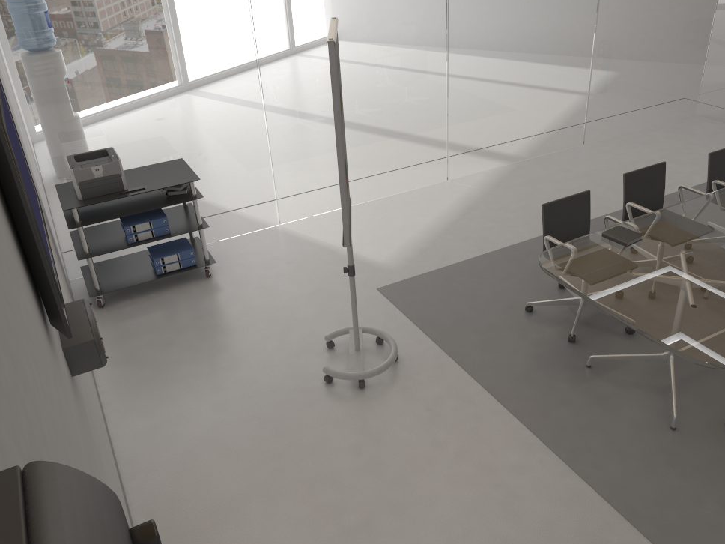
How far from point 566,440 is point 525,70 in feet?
14.4

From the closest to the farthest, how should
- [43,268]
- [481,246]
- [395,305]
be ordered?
[43,268] < [395,305] < [481,246]

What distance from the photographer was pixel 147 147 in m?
5.37

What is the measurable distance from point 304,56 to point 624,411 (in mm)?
3797

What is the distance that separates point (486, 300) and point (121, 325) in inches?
106

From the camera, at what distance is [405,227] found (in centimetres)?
604

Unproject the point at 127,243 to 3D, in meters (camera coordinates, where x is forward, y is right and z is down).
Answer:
(5.06, -1.78, -0.22)

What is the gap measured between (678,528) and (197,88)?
4493mm

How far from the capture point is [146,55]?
5.08 meters

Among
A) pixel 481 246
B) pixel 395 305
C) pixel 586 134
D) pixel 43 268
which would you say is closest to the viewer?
pixel 43 268

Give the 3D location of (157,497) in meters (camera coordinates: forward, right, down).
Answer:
(3.47, -1.06, 1.17)

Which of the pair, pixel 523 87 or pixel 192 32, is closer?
pixel 192 32

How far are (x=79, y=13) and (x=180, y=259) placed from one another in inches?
75.3

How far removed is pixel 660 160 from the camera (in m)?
7.07

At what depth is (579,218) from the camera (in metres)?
4.58

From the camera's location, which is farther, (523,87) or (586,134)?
(586,134)

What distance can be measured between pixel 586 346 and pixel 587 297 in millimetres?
915

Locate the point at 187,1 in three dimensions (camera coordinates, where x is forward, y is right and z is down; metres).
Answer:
(5.05, -1.33, -2.06)

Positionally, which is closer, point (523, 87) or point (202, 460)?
point (202, 460)

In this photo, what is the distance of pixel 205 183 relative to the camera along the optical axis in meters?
5.73

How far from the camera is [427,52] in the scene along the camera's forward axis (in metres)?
6.19

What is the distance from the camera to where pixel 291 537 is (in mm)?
3200

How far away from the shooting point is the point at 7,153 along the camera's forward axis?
1.56m
